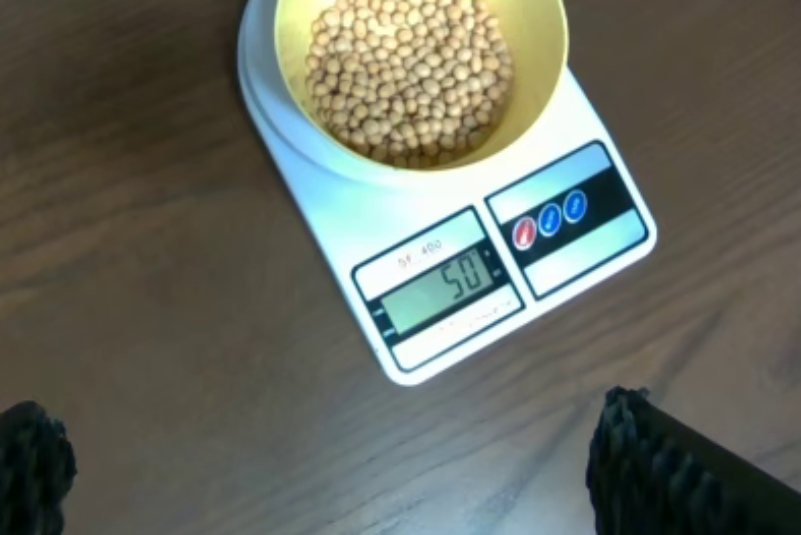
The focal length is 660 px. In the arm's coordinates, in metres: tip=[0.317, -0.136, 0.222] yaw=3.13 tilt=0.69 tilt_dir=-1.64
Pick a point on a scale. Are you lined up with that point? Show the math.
Scale: pixel (493, 279)
Where the gripper would land if lowered vertically: (309, 386)
Offset right in the image ~ 0.086 m
Offset up in the image ~ 0.050 m
Image right, in the arm's axes = (cos(yaw), sin(yaw)) = (cos(3.13), sin(3.13)) = (-1.000, 0.012)
Image up, in the arm's axes = (-sin(yaw), cos(yaw)) = (-0.012, -1.000)
Move = offset right * image right + offset up * image up = 0.086 * (-1.000, 0.012) + 0.050 * (-0.012, -1.000) = (-0.087, -0.049) m
Goal = tip + move = (0.317, -0.136) + (-0.087, -0.049) = (0.230, -0.185) m
Length of the move = sqrt((-0.087)**2 + (-0.049)**2) = 0.100 m
Lined up (within 0.02 m)? 0.100 >= 0.02, so no
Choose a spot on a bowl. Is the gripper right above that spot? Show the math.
Bowl: pixel (541, 13)
Where the gripper would land if lowered vertically: (309, 386)
Offset right in the image ~ 0.095 m
Offset up in the image ~ 0.155 m
Image right, in the arm's axes = (cos(yaw), sin(yaw)) = (cos(3.13), sin(3.13)) = (-1.000, 0.012)
Image up, in the arm's axes = (-sin(yaw), cos(yaw)) = (-0.012, -1.000)
Move = offset right * image right + offset up * image up = 0.095 * (-1.000, 0.012) + 0.155 * (-0.012, -1.000) = (-0.097, -0.154) m
Goal = tip + move = (0.317, -0.136) + (-0.097, -0.154) = (0.220, -0.290) m
Length of the move = sqrt((-0.097)**2 + (-0.154)**2) = 0.182 m
Lined up (within 0.02 m)? 0.182 >= 0.02, so no
